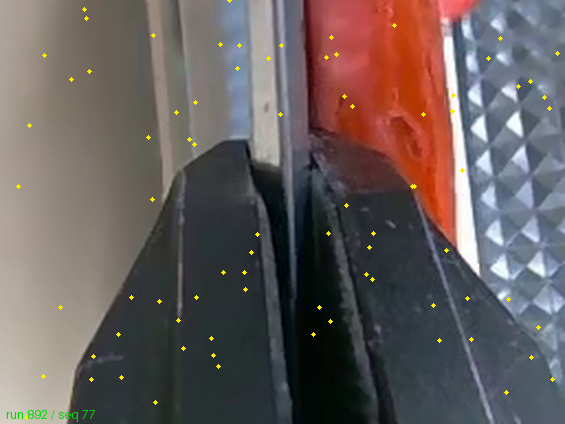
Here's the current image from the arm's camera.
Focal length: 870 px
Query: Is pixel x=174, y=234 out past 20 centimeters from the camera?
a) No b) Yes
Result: a) No
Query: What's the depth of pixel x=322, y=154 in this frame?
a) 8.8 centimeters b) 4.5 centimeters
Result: a) 8.8 centimeters
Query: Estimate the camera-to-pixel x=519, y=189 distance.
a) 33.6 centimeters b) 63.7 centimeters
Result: a) 33.6 centimeters
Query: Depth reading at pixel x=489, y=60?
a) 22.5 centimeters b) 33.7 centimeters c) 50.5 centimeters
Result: b) 33.7 centimeters
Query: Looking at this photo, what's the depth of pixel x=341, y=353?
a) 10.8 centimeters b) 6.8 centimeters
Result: b) 6.8 centimeters
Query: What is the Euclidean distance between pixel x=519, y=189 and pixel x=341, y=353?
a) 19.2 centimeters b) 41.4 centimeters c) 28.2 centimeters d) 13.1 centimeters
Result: c) 28.2 centimeters
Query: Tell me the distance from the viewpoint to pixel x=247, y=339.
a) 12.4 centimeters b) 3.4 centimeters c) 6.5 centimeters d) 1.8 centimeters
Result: c) 6.5 centimeters
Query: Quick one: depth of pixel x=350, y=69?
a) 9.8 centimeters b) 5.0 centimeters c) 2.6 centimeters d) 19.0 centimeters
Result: a) 9.8 centimeters
